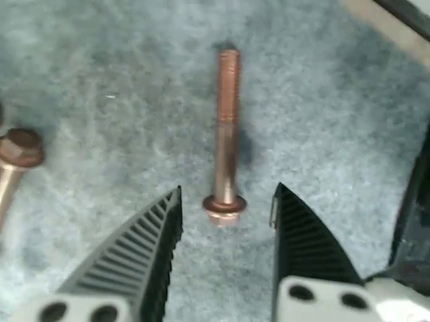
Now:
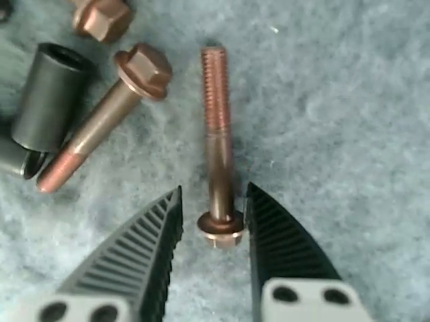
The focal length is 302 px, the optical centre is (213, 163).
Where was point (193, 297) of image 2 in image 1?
hidden
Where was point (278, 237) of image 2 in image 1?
on the gripper
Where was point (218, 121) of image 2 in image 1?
moved
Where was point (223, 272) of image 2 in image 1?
hidden
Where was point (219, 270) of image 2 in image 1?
hidden
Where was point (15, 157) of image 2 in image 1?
out of view
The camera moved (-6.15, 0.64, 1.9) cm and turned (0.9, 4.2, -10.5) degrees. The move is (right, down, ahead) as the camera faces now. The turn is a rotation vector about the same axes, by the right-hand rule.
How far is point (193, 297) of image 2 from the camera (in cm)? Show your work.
Match in image 1: hidden, so can't triangulate
Depth ≈ 16.1 cm
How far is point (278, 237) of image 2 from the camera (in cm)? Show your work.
Match in image 1: it moves with the camera, so can't triangulate
Depth ≈ 9.8 cm
